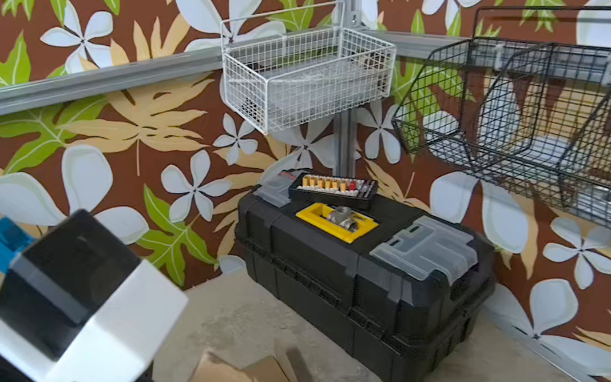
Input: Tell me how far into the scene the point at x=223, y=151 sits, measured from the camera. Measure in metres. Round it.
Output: roughly 0.77 metres
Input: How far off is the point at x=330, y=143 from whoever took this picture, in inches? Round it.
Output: roughly 37 inches
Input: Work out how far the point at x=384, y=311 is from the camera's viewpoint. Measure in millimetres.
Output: roughly 510 millimetres
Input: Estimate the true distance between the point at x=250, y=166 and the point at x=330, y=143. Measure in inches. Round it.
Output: roughly 8 inches
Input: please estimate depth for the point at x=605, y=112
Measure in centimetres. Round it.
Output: roughly 53 centimetres
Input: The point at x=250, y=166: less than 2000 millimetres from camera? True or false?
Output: true
